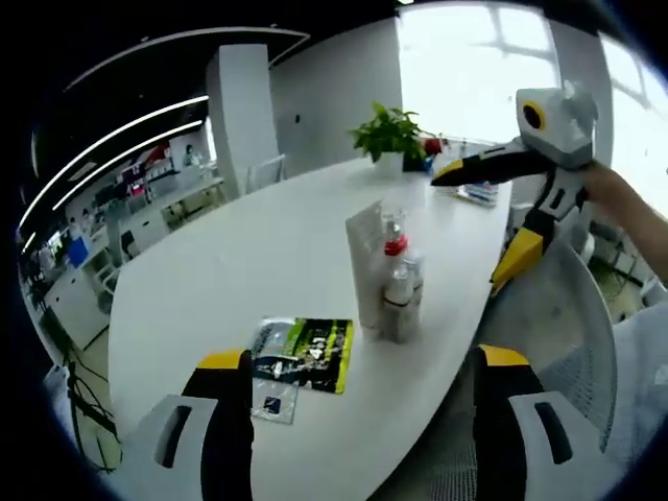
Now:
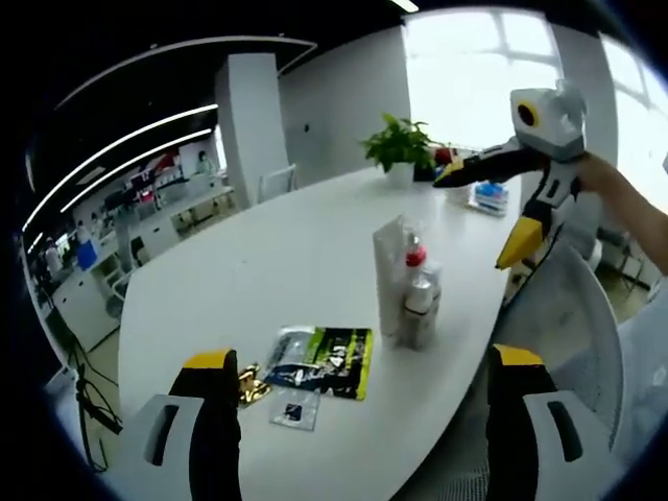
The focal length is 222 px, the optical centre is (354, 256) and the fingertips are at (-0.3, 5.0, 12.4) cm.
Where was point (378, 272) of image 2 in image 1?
[354, 261]
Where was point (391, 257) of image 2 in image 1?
[368, 245]
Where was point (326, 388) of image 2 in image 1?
[305, 381]
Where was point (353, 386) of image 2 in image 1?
[332, 379]
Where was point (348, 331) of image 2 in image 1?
[328, 322]
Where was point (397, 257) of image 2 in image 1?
[375, 245]
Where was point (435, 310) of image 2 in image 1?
[418, 301]
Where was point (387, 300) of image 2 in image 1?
[365, 290]
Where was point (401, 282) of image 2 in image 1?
[379, 272]
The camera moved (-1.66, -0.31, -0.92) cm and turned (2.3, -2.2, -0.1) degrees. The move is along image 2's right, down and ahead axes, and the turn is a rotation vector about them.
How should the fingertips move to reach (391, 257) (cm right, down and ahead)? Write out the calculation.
Same point in image 1: (368, 245)
Lens distortion: too large to triangulate
Estimated depth: about 22.4 cm
Right of the camera = (x - centre x) * depth / focal length = (391 - 354) * 22.4 / 222 = 3.7 cm
Down from the camera = (y - centre y) * depth / focal length = (257 - 256) * 22.4 / 222 = 0.1 cm
From the fingertips = (right, down, depth) - fingertips = (3.7, 0.1, 22.4) - (-0.3, 5.0, 12.4) = (4.0, -4.9, 10.0) cm
Between the fingers? no
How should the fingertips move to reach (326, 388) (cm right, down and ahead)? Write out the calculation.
Same point in image 1: (305, 381)
Lens distortion: too large to triangulate
Estimated depth: about 25.2 cm
Right of the camera: about -3.6 cm
Down from the camera: about 17.3 cm
From the fingertips = (right, down, depth) - fingertips = (-3.6, 17.3, 25.2) - (-0.3, 5.0, 12.4) = (-3.3, 12.3, 12.8) cm
Between the fingers? no
